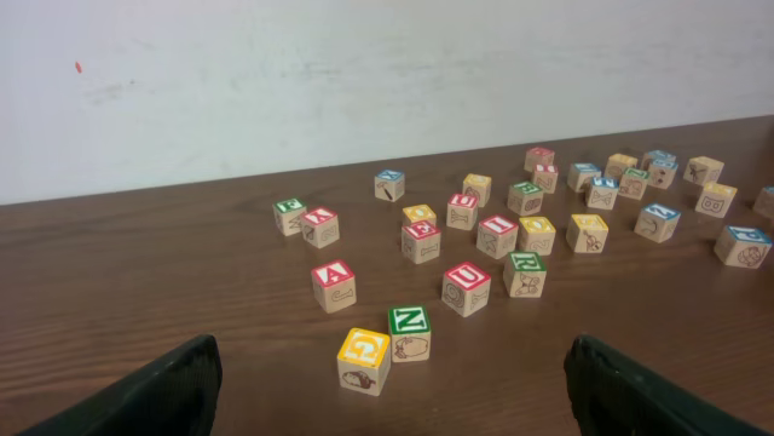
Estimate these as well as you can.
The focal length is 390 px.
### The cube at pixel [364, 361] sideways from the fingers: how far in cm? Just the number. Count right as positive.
-1.7

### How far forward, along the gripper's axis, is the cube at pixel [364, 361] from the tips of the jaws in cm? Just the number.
12.2

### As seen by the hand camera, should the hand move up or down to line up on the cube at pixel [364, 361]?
down

